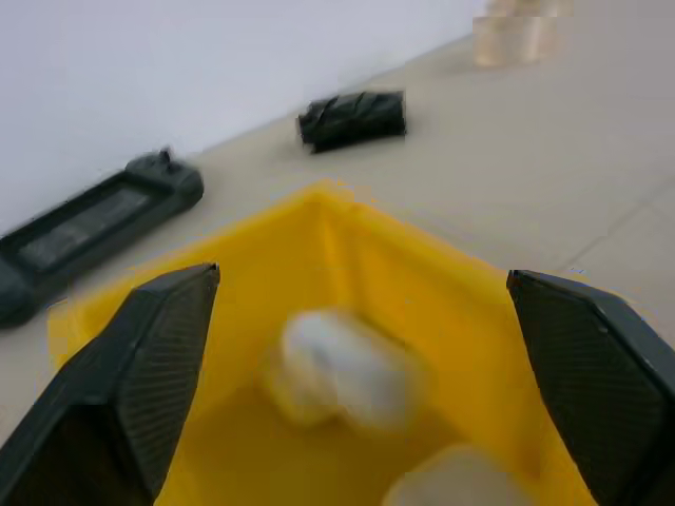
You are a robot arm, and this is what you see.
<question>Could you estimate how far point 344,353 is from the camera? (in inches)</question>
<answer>7.1</answer>
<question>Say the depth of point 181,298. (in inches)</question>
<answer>3.0</answer>
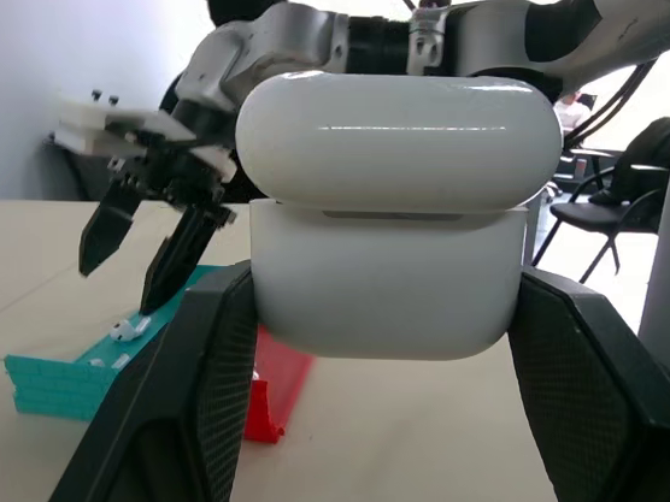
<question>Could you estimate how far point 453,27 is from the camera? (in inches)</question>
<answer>12.4</answer>
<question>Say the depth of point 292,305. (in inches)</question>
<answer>3.4</answer>
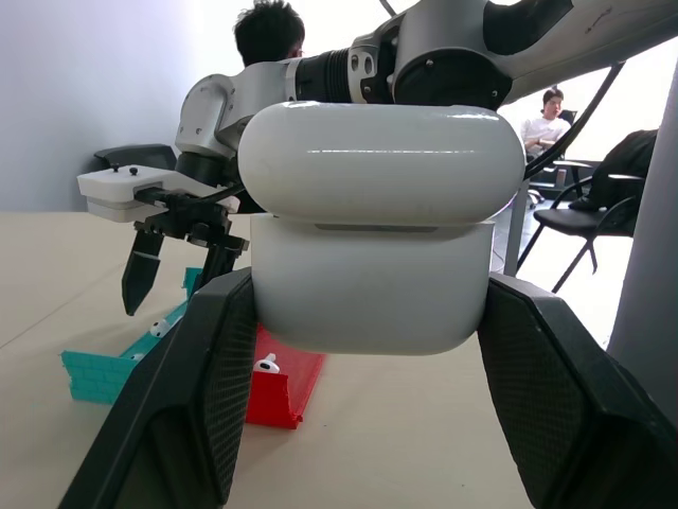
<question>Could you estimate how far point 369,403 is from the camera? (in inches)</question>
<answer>11.2</answer>
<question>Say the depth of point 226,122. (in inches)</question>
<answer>12.3</answer>
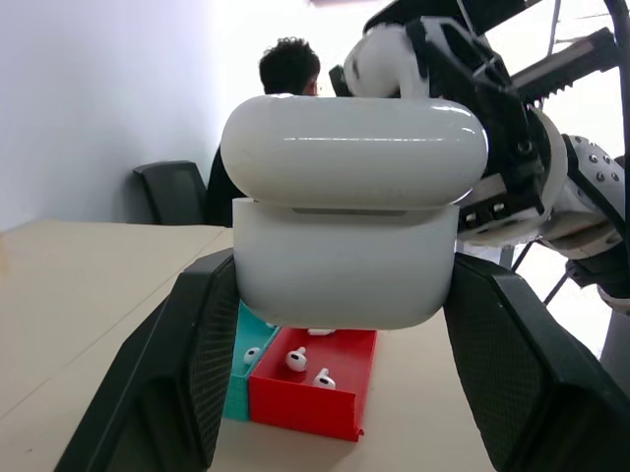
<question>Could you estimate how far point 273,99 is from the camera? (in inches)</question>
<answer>3.1</answer>
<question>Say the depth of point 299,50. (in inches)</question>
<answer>41.9</answer>
